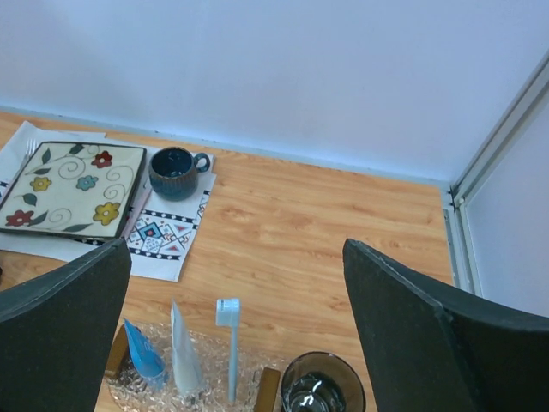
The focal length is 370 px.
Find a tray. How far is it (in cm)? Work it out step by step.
Pixel: (69, 196)
Edge pixels: (13, 184), (132, 194)
Size in the image = √((132 - 13)² + (194 - 184)²) = 119 px
Actual size ≈ 21.5 cm
Depth = focal length × actual size / size in the image = 370 × 21.5 / 119 = 66.8 cm
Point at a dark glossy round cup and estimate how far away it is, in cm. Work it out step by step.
Pixel: (174, 169)
Edge pixels: (171, 200), (184, 149)
Size in the image = √((184 - 171)² + (200 - 149)²) = 53 px
Actual size ≈ 9.2 cm
Depth = focal length × actual size / size in the image = 370 × 9.2 / 53 = 64.2 cm
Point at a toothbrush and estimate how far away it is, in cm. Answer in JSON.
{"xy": [227, 305], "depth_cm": 32.8}
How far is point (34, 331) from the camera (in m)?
0.08
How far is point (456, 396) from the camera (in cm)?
7.2
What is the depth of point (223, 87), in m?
0.67
